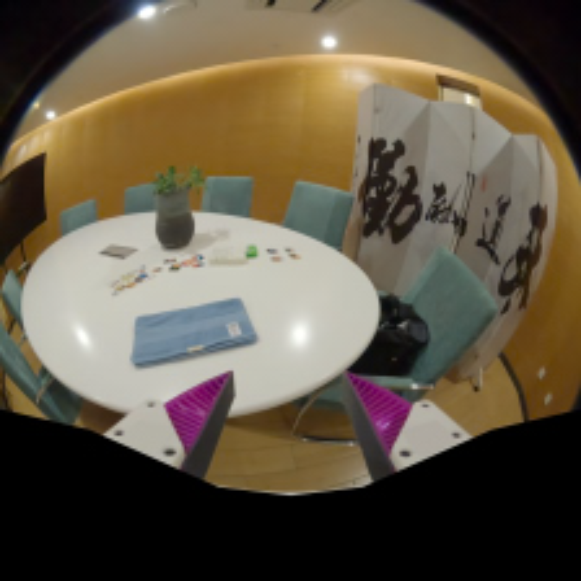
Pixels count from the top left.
How far from the camera would you say the potted plant at (175, 208) is? (in centimeters) Round it. Reply in plain English. -> Looks like 88cm.
which one closer to camera, the folded blue towel at (195, 330) or the surface at (260, 237)? Reply in plain English. -> the folded blue towel at (195, 330)
At what distance from the camera does the surface at (250, 302) appear? (in centimeters) Round it. Reply in plain English. -> 70cm.
How far off is the surface at (271, 385) from whoever took this picture? (in centimeters) Round it. Reply in plain English. -> Roughly 47cm.
Is it the surface at (125, 398) or the surface at (346, 206) that's closer to the camera? Reply in plain English. -> The surface at (125, 398) is closer.
